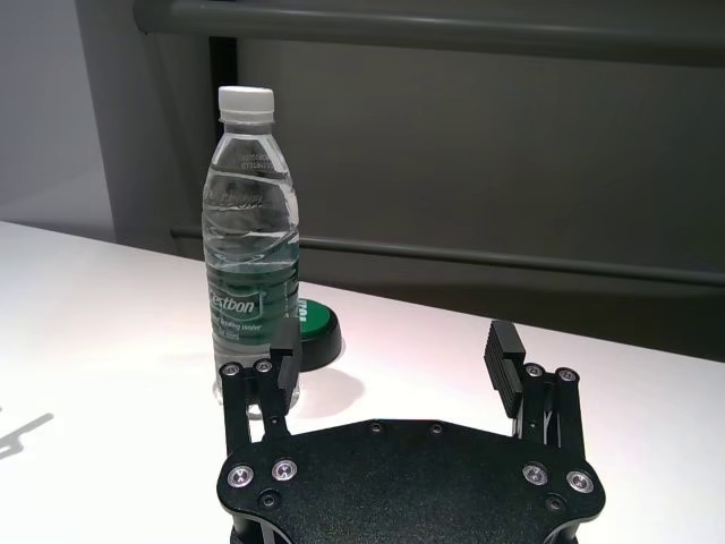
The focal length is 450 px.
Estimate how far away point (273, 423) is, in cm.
13.6
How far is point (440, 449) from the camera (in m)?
0.110
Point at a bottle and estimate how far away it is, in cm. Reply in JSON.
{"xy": [250, 215], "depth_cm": 26.2}
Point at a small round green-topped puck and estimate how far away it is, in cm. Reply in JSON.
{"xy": [318, 320], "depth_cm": 39.4}
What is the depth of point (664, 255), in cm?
85.1
